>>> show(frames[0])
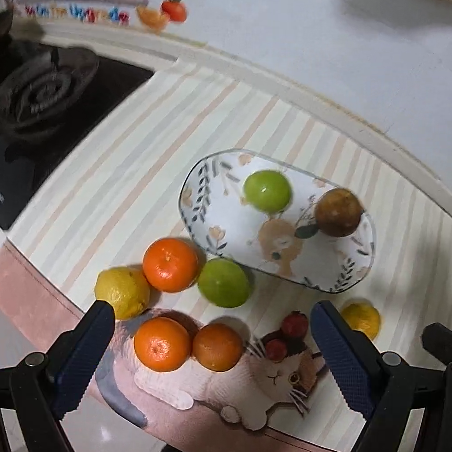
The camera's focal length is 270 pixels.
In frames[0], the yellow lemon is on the left.
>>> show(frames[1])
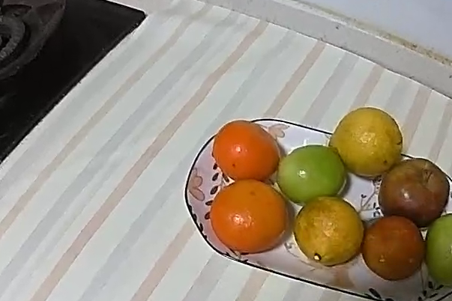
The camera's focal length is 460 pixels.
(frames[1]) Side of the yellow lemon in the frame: right.
